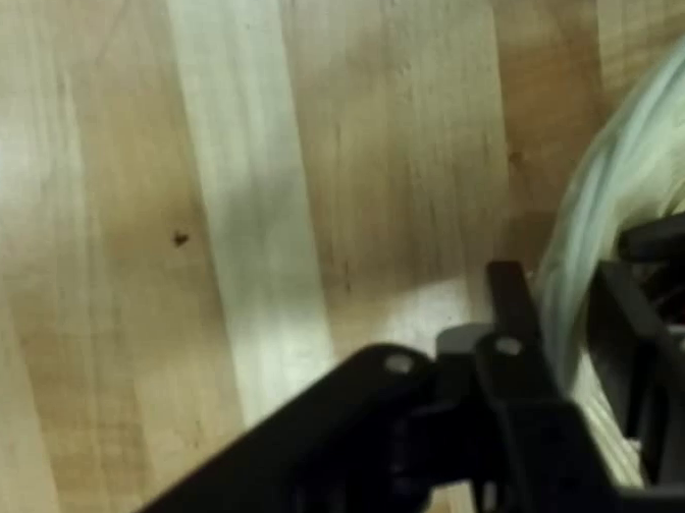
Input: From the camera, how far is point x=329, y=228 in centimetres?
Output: 20.0 cm.
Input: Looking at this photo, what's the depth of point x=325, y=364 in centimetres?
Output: 21.1 cm.
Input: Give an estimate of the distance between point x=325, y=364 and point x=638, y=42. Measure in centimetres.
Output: 12.0 cm.
